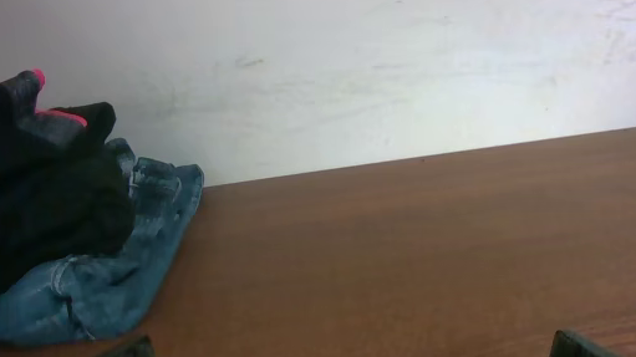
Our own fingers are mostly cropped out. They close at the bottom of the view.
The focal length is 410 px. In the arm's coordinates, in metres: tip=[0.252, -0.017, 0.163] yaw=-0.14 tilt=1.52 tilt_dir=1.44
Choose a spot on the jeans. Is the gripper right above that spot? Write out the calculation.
Jeans: pixel (82, 297)
Going straight down, the gripper lands: below the image
Gap right in the image ≈ -0.238 m
Gap up in the image ≈ 0.189 m
Image right, in the arm's axes = (cos(yaw), sin(yaw)) = (cos(-0.14), sin(-0.14)) = (0.990, -0.140)
Image up, in the arm's axes = (-sin(yaw), cos(yaw)) = (0.140, 0.990)
Move = gap right × image right + gap up × image up = -0.238 × (0.990, -0.140) + 0.189 × (0.140, 0.990) = (-0.209, 0.220) m
Target = tip + move = (0.252, -0.017) + (-0.209, 0.220) = (0.043, 0.203) m
Distance to move = √((-0.209)² + 0.220²) = 0.303 m
Lined up (within 0.02 m)? 0.303 ≥ 0.02, so no
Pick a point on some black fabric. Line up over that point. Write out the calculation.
Black fabric: pixel (44, 202)
Going straight down, the gripper lands: below the image
Gap right in the image ≈ -0.277 m
Gap up in the image ≈ 0.240 m
Image right, in the arm's axes = (cos(yaw), sin(yaw)) = (cos(-0.14), sin(-0.14)) = (0.990, -0.140)
Image up, in the arm's axes = (-sin(yaw), cos(yaw)) = (0.140, 0.990)
Move = gap right × image right + gap up × image up = -0.277 × (0.990, -0.140) + 0.240 × (0.140, 0.990) = (-0.241, 0.276) m
Target = tip + move = (0.252, -0.017) + (-0.241, 0.276) = (0.011, 0.259) m
Distance to move = √((-0.241)² + 0.276²) = 0.366 m
Lined up to begin with (within 0.02 m)? 0.366 ≥ 0.02, so no
